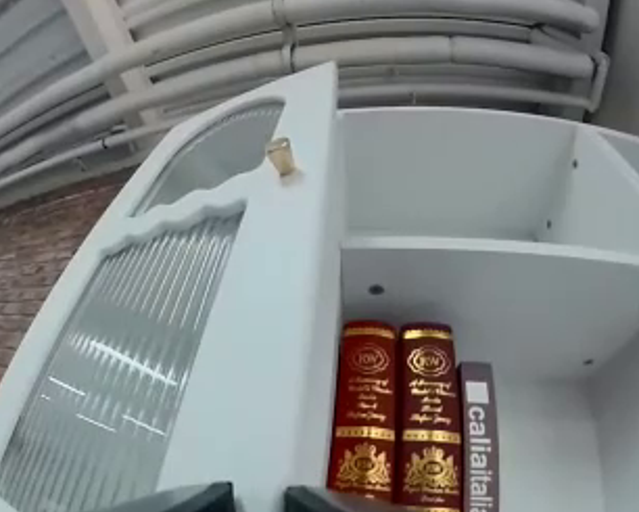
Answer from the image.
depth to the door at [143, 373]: 16.4 centimetres
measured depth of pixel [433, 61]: 93.1 centimetres
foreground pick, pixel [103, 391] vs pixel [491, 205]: pixel [103, 391]
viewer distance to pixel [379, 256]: 28.4 centimetres
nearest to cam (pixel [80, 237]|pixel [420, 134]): pixel [420, 134]
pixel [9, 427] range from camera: 13.8 centimetres
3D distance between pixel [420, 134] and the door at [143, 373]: 50.8 centimetres
